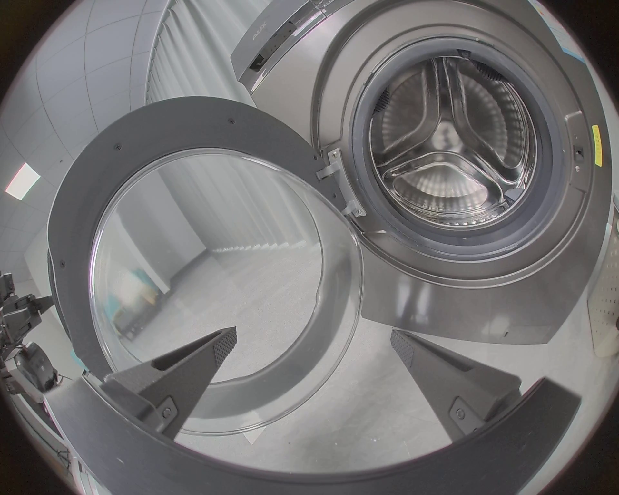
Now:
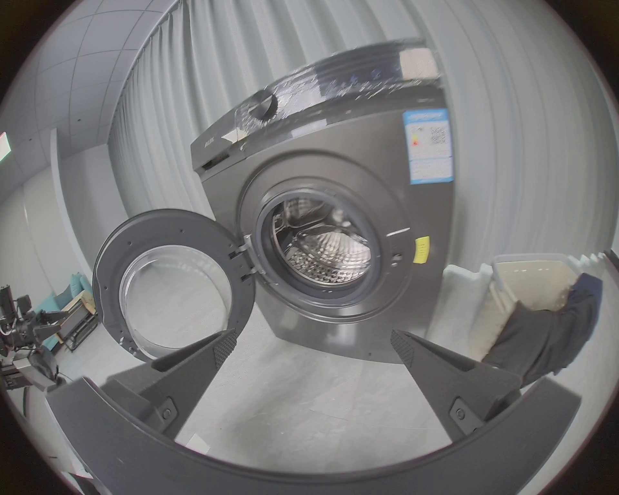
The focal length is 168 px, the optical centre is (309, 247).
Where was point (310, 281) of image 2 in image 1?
[435, 225]
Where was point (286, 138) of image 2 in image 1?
out of view
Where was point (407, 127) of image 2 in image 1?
out of view
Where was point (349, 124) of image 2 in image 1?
out of view
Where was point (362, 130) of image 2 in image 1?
out of view
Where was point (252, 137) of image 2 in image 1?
out of view
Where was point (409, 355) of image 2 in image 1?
on the gripper
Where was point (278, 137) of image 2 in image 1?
out of view
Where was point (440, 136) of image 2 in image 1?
out of view
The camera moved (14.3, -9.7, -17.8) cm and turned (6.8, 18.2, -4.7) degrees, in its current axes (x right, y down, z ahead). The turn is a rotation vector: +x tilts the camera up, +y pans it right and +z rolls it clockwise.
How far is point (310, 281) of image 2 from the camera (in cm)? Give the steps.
Same point in image 1: (435, 225)
Lens distortion: too large to triangulate
Depth by eye: about 52.7 cm
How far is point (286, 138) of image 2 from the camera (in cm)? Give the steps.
Same point in image 1: out of view, so can't triangulate
Depth by eye: about 27.2 cm
